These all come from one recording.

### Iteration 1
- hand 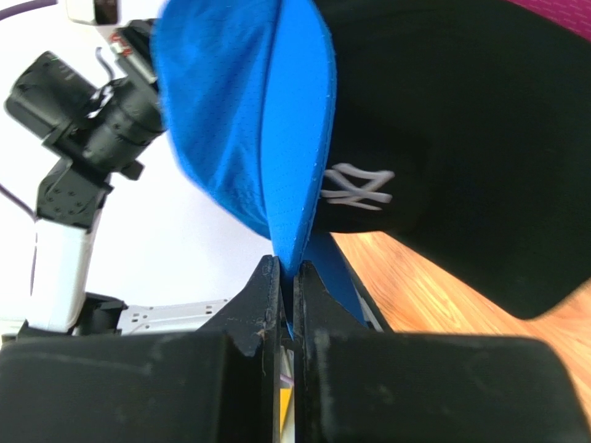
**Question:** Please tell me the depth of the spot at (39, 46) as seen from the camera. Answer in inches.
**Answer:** Somewhere near 27.0 in.

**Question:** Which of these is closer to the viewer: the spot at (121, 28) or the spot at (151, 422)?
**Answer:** The spot at (151, 422) is nearer the lens.

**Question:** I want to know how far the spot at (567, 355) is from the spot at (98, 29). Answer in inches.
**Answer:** About 17.3 in, straight-line.

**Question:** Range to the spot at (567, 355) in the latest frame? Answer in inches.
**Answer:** 10.2 in from the camera.

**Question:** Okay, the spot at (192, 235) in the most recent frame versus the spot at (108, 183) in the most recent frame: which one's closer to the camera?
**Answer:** Looks like the spot at (108, 183) in the most recent frame.


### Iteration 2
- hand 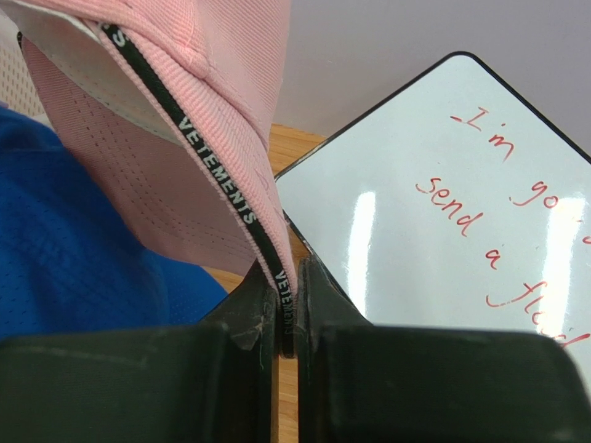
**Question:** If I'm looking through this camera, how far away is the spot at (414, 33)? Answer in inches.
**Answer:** Approximately 20.9 in.

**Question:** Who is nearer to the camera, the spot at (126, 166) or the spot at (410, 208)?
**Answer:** Closer: the spot at (126, 166)

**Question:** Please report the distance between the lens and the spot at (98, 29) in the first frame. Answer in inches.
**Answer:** Roughly 13.4 in.


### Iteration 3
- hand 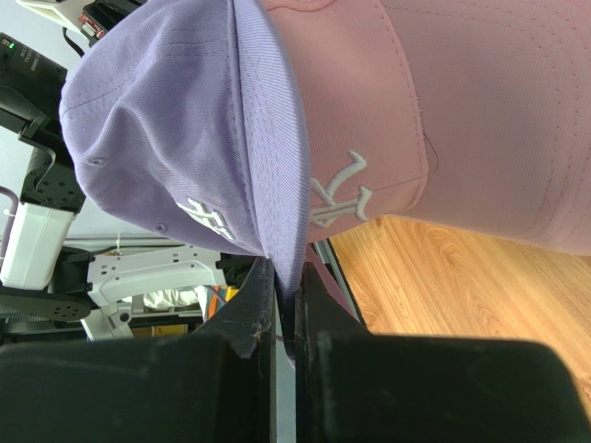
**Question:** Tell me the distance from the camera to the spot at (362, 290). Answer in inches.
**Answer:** 20.0 in, roughly.

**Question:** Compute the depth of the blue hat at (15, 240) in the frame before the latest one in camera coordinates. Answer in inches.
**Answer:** Depth: 6.3 in.

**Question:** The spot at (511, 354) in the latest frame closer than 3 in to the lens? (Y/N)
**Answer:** Y

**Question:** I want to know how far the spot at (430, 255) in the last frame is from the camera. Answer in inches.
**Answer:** It's 14.9 in away.

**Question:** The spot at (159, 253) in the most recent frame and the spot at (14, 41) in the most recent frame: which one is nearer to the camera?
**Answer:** I'd say the spot at (14, 41) in the most recent frame.

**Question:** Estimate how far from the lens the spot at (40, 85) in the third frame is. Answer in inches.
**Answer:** That's 12.8 in.

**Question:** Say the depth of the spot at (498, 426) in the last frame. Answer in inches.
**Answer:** It's 1.2 in away.

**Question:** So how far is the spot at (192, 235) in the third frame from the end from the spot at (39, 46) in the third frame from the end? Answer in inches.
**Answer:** Just about 17.6 in.

